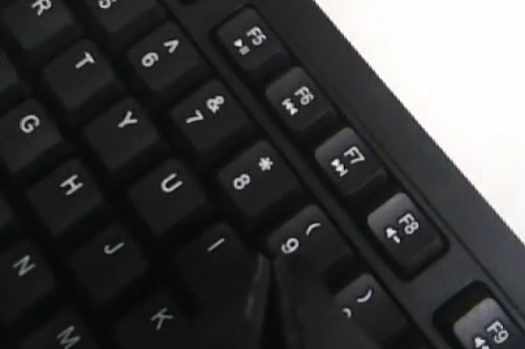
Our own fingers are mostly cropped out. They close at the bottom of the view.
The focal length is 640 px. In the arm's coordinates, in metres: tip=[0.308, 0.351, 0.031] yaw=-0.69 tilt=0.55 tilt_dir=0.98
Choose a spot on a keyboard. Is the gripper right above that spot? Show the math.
Keyboard: pixel (99, 117)
Where the gripper would land: (272, 327)
Error right in the picture: about -0.041 m
Error up in the picture: about 0.047 m
Picture right, in the arm's axes = (cos(yaw), sin(yaw)) = (cos(-0.69), sin(-0.69)) = (0.771, -0.637)
Picture up, in the arm's axes = (-sin(yaw), cos(yaw)) = (0.637, 0.771)
Move = error right * picture right + error up * picture up = -0.041 * (0.771, -0.637) + 0.047 * (0.637, 0.771) = (-0.002, 0.062) m
Goal = tip + move = (0.308, 0.351) + (-0.002, 0.062) = (0.306, 0.413) m
Distance to move = sqrt((-0.002)^2 + 0.062^2) = 0.062 m
Lined up (within 0.02 m)? 0.062 >= 0.02, so no
